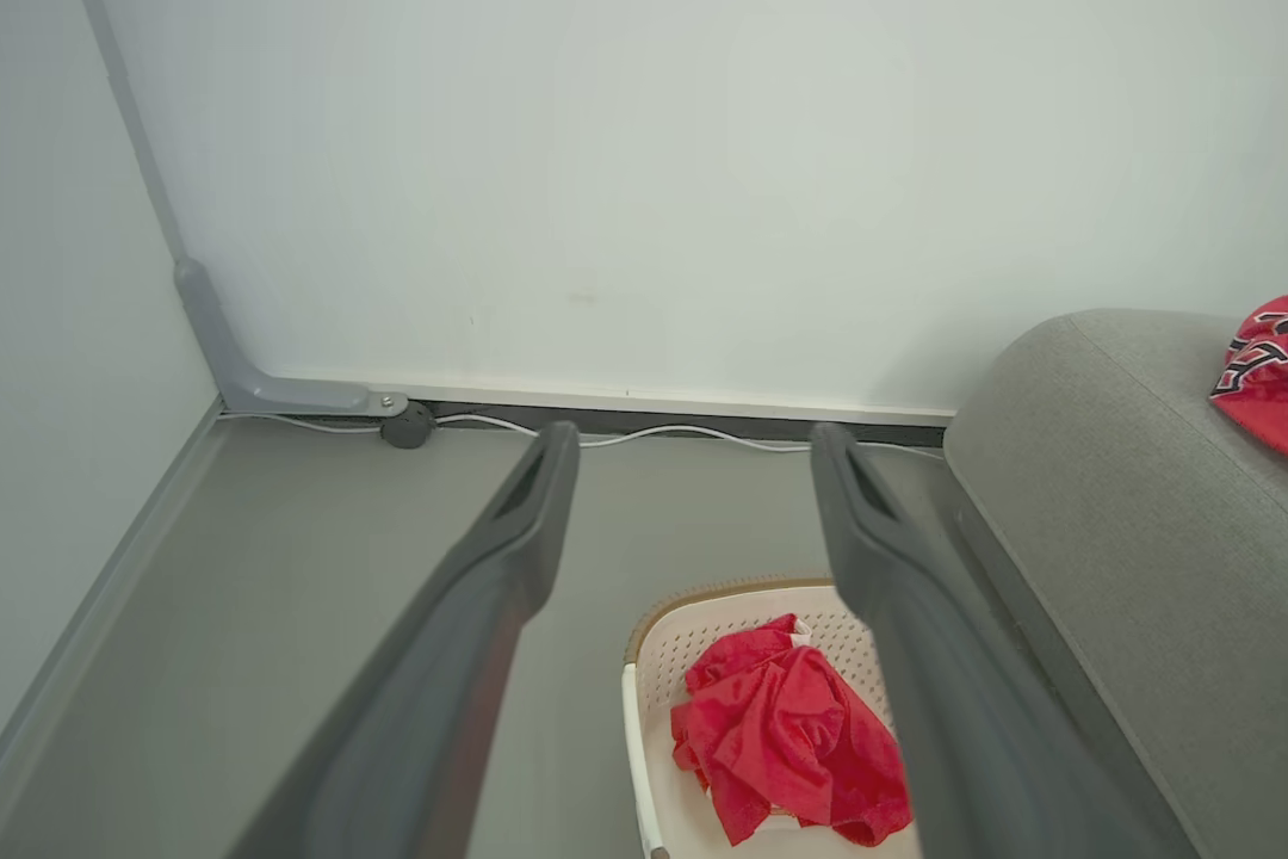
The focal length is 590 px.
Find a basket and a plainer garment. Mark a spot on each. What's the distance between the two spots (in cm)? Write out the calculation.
Basket: at (707, 612), depth ~ 45.2 cm
Plainer garment: at (782, 741), depth ~ 40.1 cm
Offset across the image ~ 8.8 cm
Depth offset = 45.2 - 40.1 = 5.1 cm
Straight-line distance = sqrt(offset across the image**2 + depth offset**2) = sqrt(8.8**2 + 5.1**2) = 10.2 cm
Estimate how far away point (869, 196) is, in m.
0.58
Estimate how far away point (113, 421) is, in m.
0.43
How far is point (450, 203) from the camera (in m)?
0.53
